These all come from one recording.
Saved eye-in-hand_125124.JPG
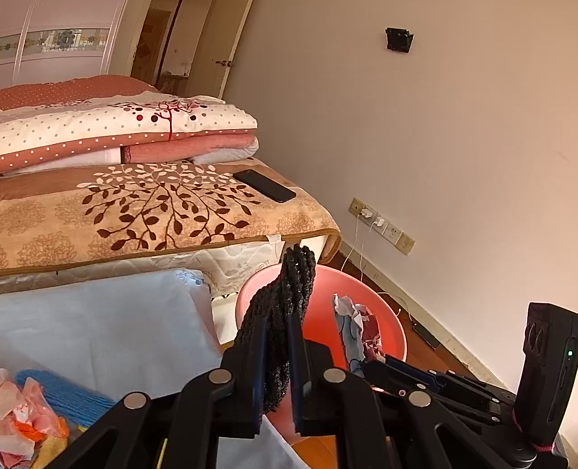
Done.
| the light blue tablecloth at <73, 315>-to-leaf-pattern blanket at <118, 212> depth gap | 17.5 centimetres |
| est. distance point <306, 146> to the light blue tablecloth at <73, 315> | 168.9 centimetres |
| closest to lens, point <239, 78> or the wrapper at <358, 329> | The wrapper at <358, 329> |
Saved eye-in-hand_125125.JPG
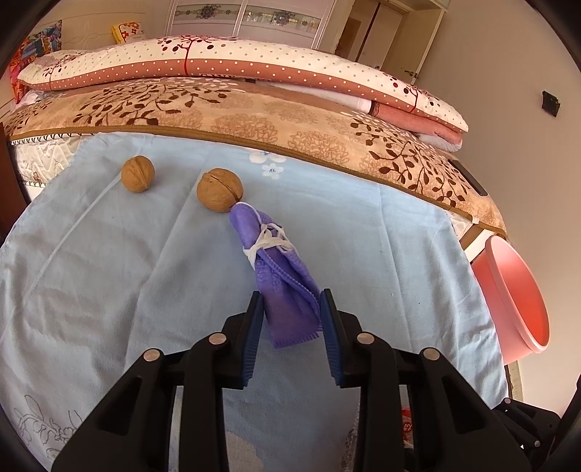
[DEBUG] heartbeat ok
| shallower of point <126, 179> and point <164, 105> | Point <126, 179> |
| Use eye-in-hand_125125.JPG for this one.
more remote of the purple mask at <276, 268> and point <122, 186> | Point <122, 186> |
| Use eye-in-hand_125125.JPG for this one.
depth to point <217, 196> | 16.3 centimetres |
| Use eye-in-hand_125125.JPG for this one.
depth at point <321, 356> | 12.5 centimetres |
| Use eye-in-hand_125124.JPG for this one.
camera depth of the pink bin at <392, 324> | 35.4 centimetres |
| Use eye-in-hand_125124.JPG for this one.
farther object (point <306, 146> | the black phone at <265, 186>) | Point <306, 146> |
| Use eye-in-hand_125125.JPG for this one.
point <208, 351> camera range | 6.9 centimetres |
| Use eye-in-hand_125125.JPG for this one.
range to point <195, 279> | 13.5 centimetres |
